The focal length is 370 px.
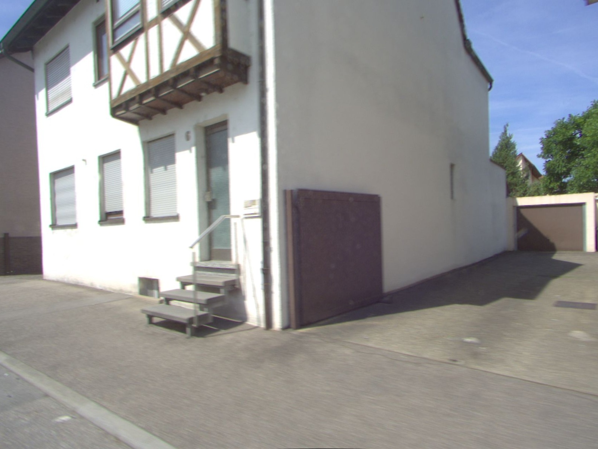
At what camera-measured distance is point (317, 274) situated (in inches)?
209

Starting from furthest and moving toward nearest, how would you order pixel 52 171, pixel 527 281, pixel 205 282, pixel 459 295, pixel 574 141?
pixel 574 141 > pixel 52 171 > pixel 527 281 > pixel 459 295 > pixel 205 282

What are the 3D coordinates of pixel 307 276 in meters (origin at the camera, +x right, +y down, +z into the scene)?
(0.13, 0.71, 5.18)

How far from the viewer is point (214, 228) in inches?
197

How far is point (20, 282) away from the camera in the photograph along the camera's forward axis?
32.9 ft

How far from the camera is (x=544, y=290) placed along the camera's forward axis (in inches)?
304

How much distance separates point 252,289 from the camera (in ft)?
17.2

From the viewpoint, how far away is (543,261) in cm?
1305

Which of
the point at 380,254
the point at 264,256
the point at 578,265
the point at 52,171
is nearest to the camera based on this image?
the point at 264,256

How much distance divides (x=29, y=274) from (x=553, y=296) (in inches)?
579

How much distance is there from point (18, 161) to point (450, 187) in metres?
14.2

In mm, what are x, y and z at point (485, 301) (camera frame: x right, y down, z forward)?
(3495, 1380, 6657)

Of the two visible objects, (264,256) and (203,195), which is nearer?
(264,256)

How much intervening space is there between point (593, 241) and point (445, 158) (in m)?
11.1

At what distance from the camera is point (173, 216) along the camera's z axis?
21.0ft

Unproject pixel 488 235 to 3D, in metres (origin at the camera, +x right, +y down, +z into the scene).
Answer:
(7.56, 0.41, 14.19)

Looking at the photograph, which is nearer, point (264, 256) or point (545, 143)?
point (264, 256)

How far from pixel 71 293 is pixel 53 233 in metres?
3.41

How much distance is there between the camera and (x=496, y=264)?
12.4 meters

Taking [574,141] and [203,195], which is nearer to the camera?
[203,195]

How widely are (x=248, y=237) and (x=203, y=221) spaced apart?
3.85 feet

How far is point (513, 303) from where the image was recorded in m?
6.40

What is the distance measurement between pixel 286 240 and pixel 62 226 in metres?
7.75
